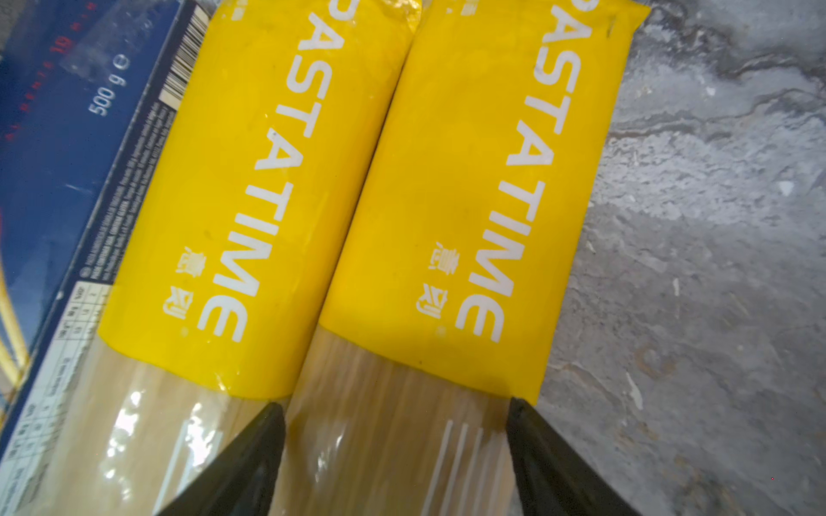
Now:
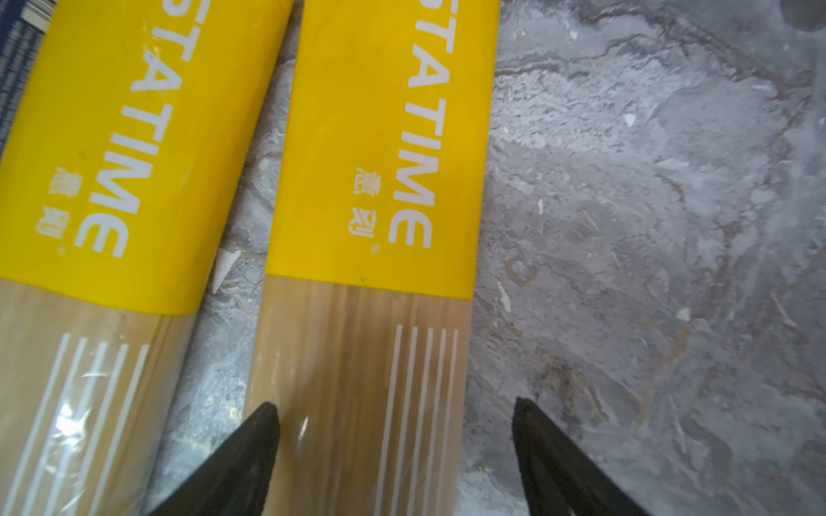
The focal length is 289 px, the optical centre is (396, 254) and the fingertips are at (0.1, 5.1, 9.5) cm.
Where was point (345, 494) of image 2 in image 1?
out of view
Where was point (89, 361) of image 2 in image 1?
[202, 450]
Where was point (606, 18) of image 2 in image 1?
[751, 72]
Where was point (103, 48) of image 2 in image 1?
[229, 126]
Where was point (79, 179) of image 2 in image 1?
[203, 259]
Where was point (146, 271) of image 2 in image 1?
[260, 355]
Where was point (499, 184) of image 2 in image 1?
[626, 259]
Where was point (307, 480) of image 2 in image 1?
out of view
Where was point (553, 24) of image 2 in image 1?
[685, 80]
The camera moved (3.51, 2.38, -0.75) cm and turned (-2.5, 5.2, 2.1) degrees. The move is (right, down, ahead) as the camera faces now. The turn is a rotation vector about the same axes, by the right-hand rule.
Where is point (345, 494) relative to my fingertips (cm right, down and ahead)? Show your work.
Same point in image 1: out of view, so can't triangulate
Depth by eye ~ 9.6 cm
Right of the camera ~ -1.7 cm
Down from the camera ~ 7.4 cm
From the fingertips = (right, down, depth) - fingertips = (-1.7, 7.4, 9.6) - (0.1, 5.1, 9.5) = (-1.8, 2.3, 0.1) cm
Is that point where the fingertips would close? no
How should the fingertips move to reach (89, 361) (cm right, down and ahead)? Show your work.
Same point in image 1: (202, 450)
Lens distortion: small
With the camera's turn undone = (202, 450) rotated by (2.5, -5.2, -2.1) degrees = (176, 452)
Disparity in y = 452 - 361 = 91 px
Pixels from centre = 452 - 254 = 198 px
Depth = (focal length * move down - pixels from centre * move ahead) / disparity = (289 * 2.38 - 198 * (-0.75)) / 91 = (687.82 - (-148.5)) / 91 = 836.32 / 91 = 9.2 cm
Right of the camera ~ -9.8 cm
Down from the camera ~ 3.2 cm
From the fingertips = (right, down, depth) - fingertips = (-9.8, 3.2, 9.2) - (0.1, 5.1, 9.5) = (-9.9, -1.9, -0.3) cm
Is that point where the fingertips would close? no
